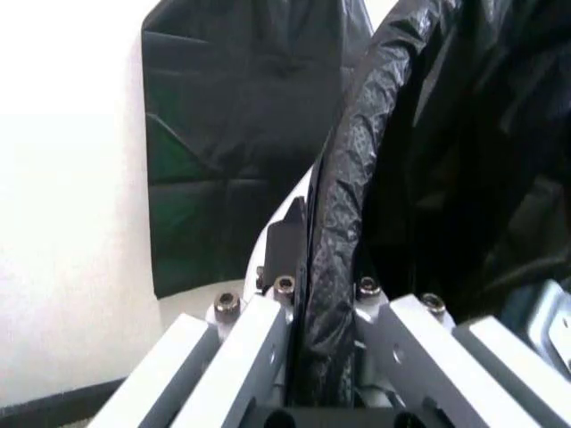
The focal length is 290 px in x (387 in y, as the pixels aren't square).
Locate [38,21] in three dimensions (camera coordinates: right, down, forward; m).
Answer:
(-0.222, -0.133, 0.259)

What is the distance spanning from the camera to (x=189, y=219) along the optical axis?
0.358 meters

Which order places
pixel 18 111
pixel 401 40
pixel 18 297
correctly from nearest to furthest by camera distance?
pixel 401 40 → pixel 18 111 → pixel 18 297

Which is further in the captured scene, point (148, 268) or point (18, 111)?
point (148, 268)

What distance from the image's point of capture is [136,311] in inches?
15.97

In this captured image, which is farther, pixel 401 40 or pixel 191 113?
pixel 191 113

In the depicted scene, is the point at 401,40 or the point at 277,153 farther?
the point at 277,153

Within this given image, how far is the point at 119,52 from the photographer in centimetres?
29.0

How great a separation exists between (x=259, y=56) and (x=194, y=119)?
0.090 m

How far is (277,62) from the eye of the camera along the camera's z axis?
1.099ft

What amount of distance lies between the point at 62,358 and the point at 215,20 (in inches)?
15.31

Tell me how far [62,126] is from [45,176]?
47mm

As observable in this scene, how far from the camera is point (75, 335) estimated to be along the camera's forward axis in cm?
38.4

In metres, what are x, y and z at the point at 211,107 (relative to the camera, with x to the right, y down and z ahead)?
(-0.081, -0.093, 0.324)

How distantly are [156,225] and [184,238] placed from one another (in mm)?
36

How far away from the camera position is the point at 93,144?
310mm

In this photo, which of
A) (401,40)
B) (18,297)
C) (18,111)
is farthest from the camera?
(18,297)

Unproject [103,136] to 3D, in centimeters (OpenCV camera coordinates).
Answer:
(-19.5, -6.6, 31.2)

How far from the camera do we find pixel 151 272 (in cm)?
39.7

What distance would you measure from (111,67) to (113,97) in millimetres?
23

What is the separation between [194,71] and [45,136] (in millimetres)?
158

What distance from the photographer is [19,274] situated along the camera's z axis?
32.8cm

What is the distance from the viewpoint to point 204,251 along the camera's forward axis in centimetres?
38.0
